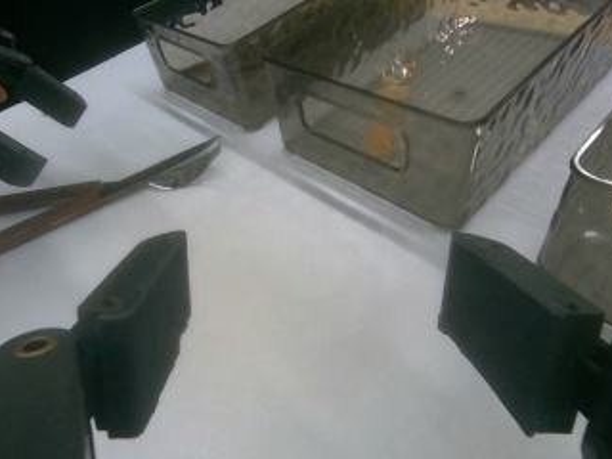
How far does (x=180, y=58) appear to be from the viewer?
1.185 feet

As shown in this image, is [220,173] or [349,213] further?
[220,173]

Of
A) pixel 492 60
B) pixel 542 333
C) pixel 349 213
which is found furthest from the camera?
pixel 492 60

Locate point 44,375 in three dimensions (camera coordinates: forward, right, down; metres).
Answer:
(0.055, -0.036, 0.020)

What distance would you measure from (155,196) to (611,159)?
0.288 metres

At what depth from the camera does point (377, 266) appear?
0.241 metres

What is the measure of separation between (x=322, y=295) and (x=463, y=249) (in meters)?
0.146

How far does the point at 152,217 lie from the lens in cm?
29.6

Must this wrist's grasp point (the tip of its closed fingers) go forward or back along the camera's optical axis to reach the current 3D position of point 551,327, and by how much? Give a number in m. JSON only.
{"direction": "back", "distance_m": 0.043}

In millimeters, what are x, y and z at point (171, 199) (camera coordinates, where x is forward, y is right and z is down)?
(306, -102, -22)

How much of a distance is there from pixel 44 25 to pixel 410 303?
2.106 ft

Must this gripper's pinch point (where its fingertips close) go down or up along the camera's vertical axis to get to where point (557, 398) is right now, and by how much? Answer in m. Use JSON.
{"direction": "down", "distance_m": 0.020}

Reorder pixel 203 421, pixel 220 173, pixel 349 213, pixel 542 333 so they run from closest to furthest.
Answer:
pixel 542 333 → pixel 203 421 → pixel 349 213 → pixel 220 173

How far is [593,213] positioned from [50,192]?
35.1cm

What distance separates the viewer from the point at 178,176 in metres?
0.321

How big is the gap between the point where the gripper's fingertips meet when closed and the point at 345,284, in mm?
127

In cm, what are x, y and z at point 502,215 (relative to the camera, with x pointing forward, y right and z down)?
(25.5, 11.6, -0.9)

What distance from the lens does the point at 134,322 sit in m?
0.064

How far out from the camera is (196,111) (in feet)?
1.262

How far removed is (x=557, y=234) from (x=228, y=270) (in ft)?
0.568

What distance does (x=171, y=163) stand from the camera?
323 mm

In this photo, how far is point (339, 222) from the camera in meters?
0.268

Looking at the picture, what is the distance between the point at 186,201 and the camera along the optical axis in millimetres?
303

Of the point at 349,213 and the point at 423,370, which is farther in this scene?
the point at 349,213

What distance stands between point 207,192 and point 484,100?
224mm

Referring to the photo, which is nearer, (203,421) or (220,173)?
(203,421)

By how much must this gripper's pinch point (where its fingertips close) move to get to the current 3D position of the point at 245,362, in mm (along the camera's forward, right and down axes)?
(100, -33, 60)
